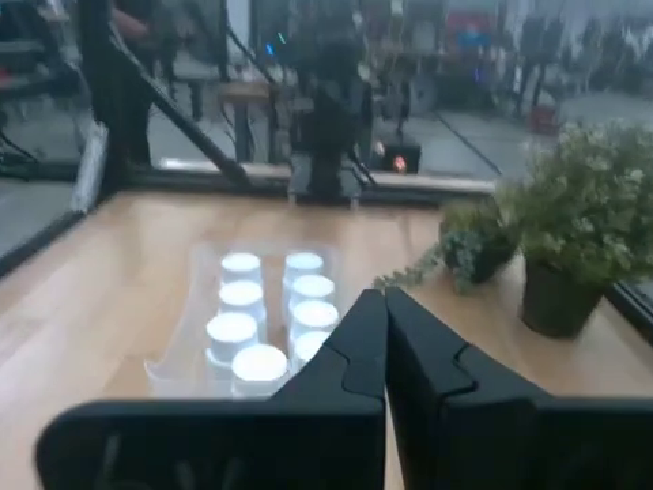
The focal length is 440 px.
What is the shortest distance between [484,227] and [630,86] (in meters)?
4.710

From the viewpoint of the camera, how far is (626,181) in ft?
1.143

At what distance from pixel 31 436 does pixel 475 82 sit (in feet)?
15.071

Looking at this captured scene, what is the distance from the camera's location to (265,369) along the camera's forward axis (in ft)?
0.931

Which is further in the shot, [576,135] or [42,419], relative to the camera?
[576,135]

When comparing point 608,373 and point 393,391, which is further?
point 608,373

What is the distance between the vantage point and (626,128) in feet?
1.255

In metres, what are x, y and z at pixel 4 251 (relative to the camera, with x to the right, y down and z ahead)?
(-0.395, 0.008, 0.551)

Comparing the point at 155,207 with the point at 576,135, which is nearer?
the point at 576,135

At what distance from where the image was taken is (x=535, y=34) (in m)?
4.093

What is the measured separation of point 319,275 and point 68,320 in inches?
9.97

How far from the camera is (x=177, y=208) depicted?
70.9 cm

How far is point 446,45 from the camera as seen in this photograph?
161.08 inches

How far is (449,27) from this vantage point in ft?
13.250

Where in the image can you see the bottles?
[263,316]

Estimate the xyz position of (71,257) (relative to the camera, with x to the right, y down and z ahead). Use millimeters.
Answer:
(-312, 16, 548)

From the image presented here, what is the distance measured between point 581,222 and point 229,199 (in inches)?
21.82

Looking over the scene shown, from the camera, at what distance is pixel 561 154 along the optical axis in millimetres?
382
